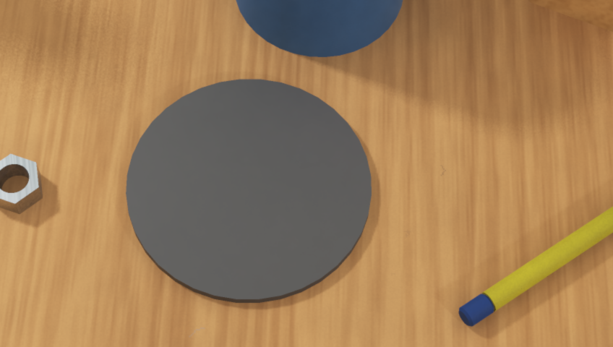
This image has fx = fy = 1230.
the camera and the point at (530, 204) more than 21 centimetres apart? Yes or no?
yes
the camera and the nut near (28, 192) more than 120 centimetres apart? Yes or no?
no
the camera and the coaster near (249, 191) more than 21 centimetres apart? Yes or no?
yes
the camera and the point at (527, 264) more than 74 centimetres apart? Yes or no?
no
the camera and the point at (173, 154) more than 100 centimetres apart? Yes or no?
no
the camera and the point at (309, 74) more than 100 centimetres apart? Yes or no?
no
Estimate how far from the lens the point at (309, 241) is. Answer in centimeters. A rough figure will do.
48 centimetres
